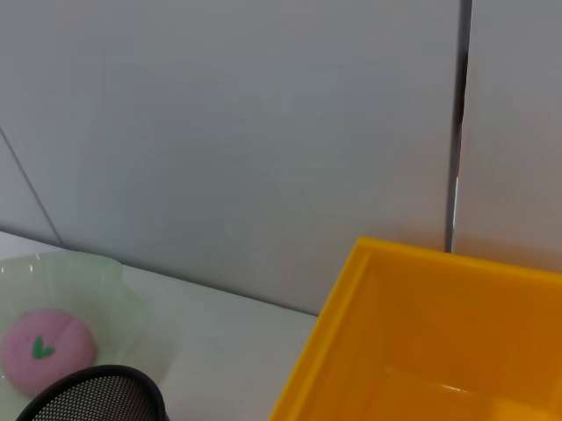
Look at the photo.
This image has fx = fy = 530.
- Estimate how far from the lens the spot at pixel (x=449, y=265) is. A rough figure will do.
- About 12 in.
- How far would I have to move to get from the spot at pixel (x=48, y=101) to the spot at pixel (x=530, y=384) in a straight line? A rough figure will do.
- About 16 in.
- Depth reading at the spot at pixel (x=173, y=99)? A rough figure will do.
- About 15 in.
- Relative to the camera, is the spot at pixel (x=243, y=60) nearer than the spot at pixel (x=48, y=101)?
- Yes.
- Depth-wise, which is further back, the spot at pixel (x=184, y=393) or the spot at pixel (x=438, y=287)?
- The spot at pixel (x=184, y=393).
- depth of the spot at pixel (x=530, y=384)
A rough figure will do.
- About 13 in.
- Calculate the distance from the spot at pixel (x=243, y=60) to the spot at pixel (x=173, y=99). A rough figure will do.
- About 3 in.
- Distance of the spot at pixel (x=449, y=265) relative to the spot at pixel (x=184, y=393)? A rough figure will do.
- About 9 in.
